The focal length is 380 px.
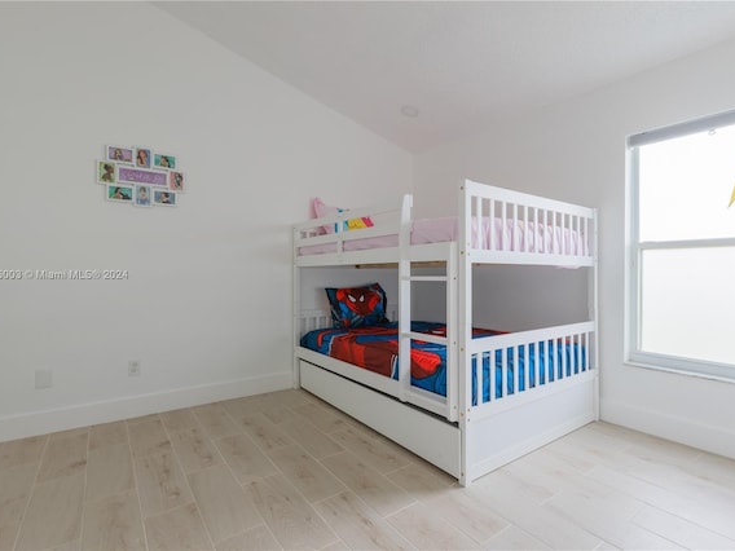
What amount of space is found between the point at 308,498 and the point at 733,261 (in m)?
2.49

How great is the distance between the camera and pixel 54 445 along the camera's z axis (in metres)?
2.15

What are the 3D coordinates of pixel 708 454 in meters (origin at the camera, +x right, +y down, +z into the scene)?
(1.80, 0.94, 1.94)

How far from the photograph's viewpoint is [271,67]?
2998mm

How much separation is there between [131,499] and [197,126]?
236cm

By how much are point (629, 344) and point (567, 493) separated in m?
1.22

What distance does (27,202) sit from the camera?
7.48ft

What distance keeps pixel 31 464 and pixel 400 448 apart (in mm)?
1855

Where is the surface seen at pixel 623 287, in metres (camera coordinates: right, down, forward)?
(1.61, 0.08, 2.34)

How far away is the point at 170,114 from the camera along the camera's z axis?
2.68 meters

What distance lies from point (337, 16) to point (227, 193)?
143 centimetres

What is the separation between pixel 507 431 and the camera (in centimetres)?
188

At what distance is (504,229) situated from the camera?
1870 millimetres

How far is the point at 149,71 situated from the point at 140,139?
471mm

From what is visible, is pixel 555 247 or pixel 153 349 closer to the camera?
pixel 555 247

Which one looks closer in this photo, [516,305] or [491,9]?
[491,9]

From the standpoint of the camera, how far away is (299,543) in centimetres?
133

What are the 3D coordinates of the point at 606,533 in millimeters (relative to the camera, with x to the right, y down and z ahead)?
(868, 937, 1351)

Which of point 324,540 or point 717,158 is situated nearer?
point 324,540

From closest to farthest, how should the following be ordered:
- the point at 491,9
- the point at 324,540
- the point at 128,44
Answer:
the point at 324,540, the point at 491,9, the point at 128,44

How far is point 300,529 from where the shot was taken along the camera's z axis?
4.62 feet

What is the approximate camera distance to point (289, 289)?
3.19 metres

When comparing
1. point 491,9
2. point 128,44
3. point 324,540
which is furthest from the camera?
point 128,44
